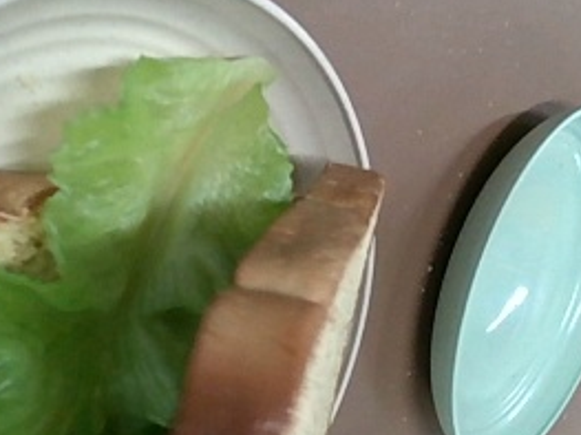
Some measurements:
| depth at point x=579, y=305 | 51.5 cm |
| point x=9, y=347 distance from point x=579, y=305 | 40.9 cm |
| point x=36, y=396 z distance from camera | 18.8 cm |
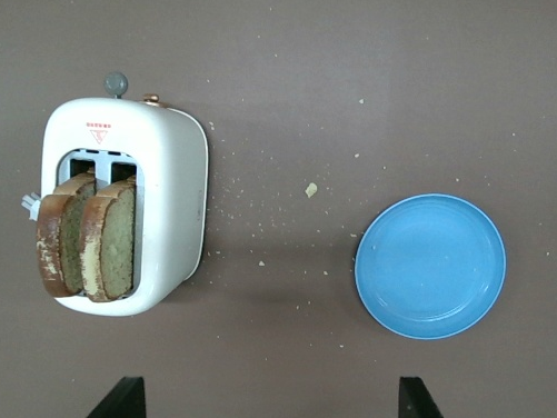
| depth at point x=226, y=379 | 62.0 cm |
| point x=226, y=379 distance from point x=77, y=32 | 51.2 cm |
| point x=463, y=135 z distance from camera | 55.1 cm |
